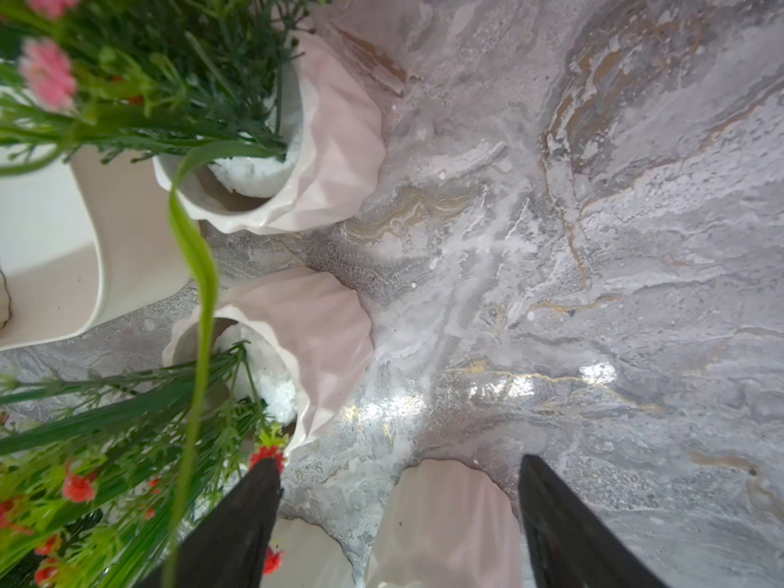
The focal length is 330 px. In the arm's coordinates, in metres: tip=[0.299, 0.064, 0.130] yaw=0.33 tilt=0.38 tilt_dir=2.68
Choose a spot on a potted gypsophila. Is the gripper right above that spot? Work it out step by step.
Potted gypsophila: pixel (49, 507)
Spot straight below the gripper: (447, 336)
Offset right in the picture ≈ -0.107 m
Offset up in the picture ≈ -0.016 m
Picture right, in the arm's axes = (cos(yaw), sin(yaw)) = (cos(0.33), sin(0.33)) = (0.946, 0.324)
Picture up, in the arm's axes = (-sin(yaw), cos(yaw)) = (-0.324, 0.946)
Move = offset right × picture right + offset up × picture up = -0.107 × (0.946, 0.324) + (-0.016) × (-0.324, 0.946) = (-0.096, -0.050) m
New position = tip + move = (0.299, 0.064) + (-0.096, -0.050) = (0.203, 0.014) m
Distance to move = √((-0.096)² + (-0.050)²) = 0.108 m
Lined up (within 0.02 m)? 0.108 ≥ 0.02, so no
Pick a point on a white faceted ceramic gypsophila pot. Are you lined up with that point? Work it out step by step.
White faceted ceramic gypsophila pot: pixel (317, 190)
Spot straight below the gripper: (447, 336)
Offset right in the picture ≈ -0.049 m
Offset up in the picture ≈ 0.078 m
Picture right, in the arm's axes = (cos(yaw), sin(yaw)) = (cos(0.33), sin(0.33)) = (0.946, 0.324)
Picture up, in the arm's axes = (-sin(yaw), cos(yaw)) = (-0.324, 0.946)
Move = offset right × picture right + offset up × picture up = -0.049 × (0.946, 0.324) + 0.078 × (-0.324, 0.946) = (-0.072, 0.058) m
New position = tip + move = (0.299, 0.064) + (-0.072, 0.058) = (0.227, 0.122) m
Distance to move = √((-0.072)² + 0.058²) = 0.092 m
Lined up (within 0.02 m)? 0.092 ≥ 0.02, so no
